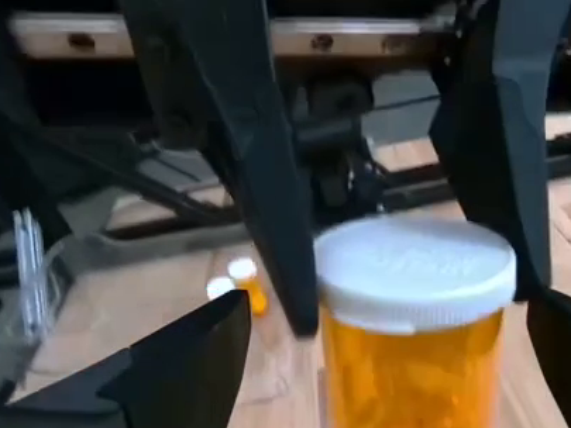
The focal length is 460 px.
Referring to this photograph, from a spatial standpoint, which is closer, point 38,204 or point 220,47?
point 220,47

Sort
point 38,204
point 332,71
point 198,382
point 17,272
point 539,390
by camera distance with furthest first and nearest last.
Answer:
point 17,272, point 38,204, point 539,390, point 332,71, point 198,382

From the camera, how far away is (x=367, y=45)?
0.116 meters

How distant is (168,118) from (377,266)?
0.188 feet

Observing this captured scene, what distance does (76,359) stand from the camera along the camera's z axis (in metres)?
0.524

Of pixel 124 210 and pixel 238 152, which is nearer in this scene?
pixel 238 152

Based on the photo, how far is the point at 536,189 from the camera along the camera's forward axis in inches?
3.67

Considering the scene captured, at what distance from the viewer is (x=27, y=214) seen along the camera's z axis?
59.8cm

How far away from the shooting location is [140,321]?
1.800 ft

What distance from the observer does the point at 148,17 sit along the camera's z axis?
9.3 cm

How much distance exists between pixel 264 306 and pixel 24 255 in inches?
12.04

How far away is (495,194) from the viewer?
0.100 m

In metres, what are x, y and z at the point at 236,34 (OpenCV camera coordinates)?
(-0.008, -0.032, 0.085)

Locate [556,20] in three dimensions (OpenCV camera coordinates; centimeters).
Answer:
(6.3, -4.5, 9.9)

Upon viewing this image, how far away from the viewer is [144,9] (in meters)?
0.093

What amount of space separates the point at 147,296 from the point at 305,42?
0.517 meters

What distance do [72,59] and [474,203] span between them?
10.3 centimetres

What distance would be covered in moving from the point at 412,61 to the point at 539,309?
71 millimetres

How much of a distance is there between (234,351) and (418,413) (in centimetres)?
4.0

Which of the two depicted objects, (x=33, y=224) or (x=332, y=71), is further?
(x=33, y=224)

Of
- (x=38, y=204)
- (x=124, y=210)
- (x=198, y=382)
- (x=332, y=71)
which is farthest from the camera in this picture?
(x=124, y=210)

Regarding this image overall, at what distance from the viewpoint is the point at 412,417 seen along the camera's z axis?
0.091 m

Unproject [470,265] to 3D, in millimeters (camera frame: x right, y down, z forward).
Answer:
(36, 10, 85)
